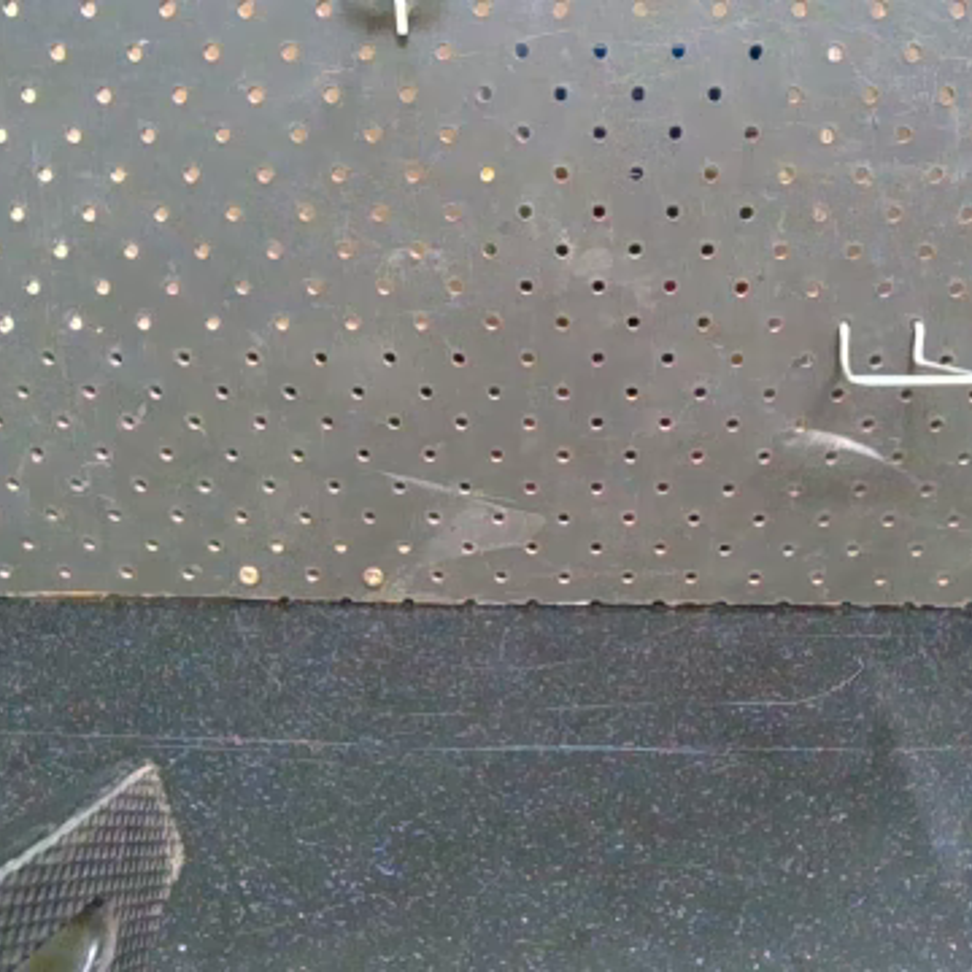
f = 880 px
Prompt: Would turning the camera left swing it toward or away from the pegboard at (257,301)?
Response: Toward

Prompt: Suppose a half-photo thumbnail must include the small hook at (949,376). Which half, right or left, should it show?
Response: Right

